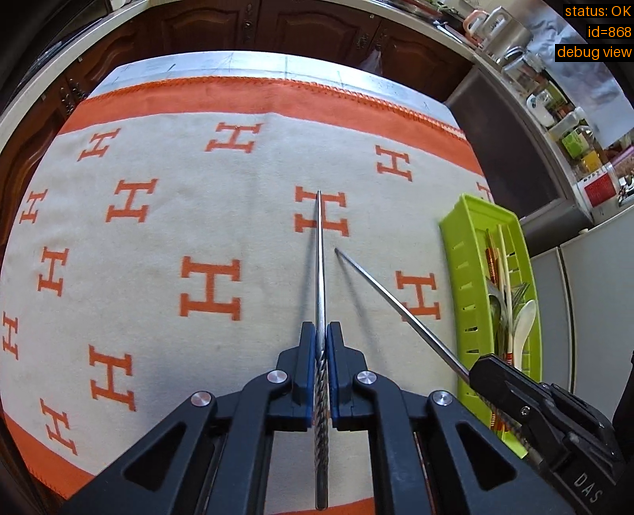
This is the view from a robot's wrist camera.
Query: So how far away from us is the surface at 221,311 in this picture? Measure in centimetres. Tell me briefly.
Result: The surface at 221,311 sits 16.2 centimeters from the camera.
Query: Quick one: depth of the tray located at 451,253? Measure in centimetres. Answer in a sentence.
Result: The tray located at 451,253 is at a depth of 22.1 centimeters.
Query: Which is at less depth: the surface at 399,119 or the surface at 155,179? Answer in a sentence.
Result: Depth-wise, of the surface at 399,119 and the surface at 155,179, the nearer is the surface at 155,179.
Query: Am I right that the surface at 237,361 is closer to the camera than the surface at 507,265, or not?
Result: Yep
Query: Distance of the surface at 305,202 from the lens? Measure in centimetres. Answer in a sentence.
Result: The range from the camera to the surface at 305,202 is 20.4 centimeters.
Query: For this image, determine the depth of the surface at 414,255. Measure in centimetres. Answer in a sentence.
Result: From where the picture was taken, the surface at 414,255 is about 21.7 centimeters away.
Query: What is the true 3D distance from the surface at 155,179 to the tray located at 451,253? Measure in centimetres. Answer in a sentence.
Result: The surface at 155,179 and the tray located at 451,253 sit about 29.4 centimeters from each other.
